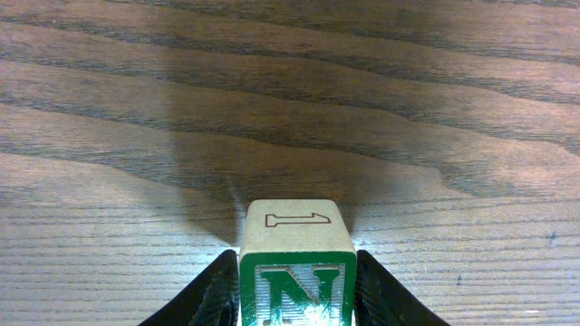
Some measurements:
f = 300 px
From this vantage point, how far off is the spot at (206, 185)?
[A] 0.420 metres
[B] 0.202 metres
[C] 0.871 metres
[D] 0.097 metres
D

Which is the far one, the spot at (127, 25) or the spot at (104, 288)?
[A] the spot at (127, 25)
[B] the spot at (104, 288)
B

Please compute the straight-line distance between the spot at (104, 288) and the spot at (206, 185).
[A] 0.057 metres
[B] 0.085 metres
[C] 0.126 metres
A

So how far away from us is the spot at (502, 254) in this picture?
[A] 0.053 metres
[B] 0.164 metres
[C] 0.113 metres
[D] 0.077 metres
C

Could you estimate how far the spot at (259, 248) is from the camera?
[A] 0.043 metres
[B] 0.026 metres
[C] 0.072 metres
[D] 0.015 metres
C

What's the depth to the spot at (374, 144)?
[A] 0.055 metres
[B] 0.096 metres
B

